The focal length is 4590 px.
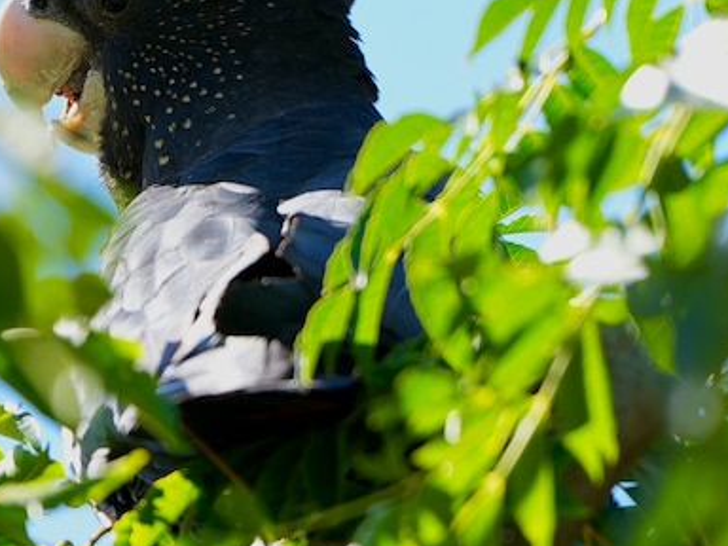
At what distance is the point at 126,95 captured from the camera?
8511mm

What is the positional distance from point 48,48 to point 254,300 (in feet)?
11.4

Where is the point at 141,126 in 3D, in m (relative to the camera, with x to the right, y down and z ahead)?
(-0.41, -0.27, 8.53)

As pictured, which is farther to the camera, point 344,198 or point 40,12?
point 40,12

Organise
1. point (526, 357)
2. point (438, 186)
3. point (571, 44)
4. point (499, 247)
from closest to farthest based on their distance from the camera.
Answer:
point (526, 357), point (571, 44), point (499, 247), point (438, 186)

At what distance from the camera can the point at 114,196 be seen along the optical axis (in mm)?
8848

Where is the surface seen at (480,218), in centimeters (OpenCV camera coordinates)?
(10, -5, 388)

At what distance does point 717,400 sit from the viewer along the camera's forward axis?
2543 millimetres

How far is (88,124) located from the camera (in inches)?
343

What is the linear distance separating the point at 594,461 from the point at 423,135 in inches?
22.5

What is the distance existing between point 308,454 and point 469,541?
5.26 ft

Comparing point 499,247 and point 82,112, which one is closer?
point 499,247

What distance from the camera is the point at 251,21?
27.6ft

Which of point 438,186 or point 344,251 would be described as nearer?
point 344,251

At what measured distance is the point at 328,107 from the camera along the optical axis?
7.94m

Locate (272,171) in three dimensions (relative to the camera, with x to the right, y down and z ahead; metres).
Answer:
(-0.13, -0.15, 6.74)

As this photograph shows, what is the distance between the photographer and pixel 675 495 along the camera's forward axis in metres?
2.50

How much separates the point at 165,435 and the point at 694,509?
54 cm

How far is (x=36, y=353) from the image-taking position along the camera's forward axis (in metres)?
2.45

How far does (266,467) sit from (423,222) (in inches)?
40.9

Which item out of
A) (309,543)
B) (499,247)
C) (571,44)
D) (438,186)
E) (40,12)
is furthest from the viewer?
(40,12)

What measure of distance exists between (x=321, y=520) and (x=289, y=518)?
2.47ft

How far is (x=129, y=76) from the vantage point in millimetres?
8496
